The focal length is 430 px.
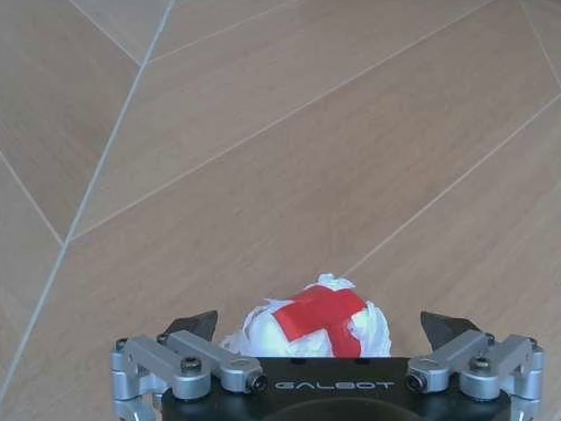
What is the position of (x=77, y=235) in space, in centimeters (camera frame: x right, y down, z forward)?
(-13.8, 1.7, 29.9)

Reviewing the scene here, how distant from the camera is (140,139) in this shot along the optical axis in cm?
35.4

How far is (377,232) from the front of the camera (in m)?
0.30

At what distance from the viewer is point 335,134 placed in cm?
35.9

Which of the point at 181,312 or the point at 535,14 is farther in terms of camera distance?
the point at 535,14

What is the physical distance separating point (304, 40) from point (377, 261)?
259 mm

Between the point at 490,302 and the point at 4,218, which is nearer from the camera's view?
the point at 490,302

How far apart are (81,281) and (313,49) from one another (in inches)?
11.84

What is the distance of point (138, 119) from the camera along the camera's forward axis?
0.37 metres

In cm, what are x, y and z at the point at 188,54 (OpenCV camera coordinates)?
(-8.8, -15.0, 42.2)

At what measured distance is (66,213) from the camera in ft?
1.01

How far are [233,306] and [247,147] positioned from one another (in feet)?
0.45

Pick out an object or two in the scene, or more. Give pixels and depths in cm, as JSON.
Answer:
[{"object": "wooden floor", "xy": [171, 150], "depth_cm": 34.6}]

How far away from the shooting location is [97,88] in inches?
15.39

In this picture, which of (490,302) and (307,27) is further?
(307,27)

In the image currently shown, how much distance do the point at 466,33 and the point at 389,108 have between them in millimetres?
159

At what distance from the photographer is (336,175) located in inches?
13.06

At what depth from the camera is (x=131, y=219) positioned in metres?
0.31
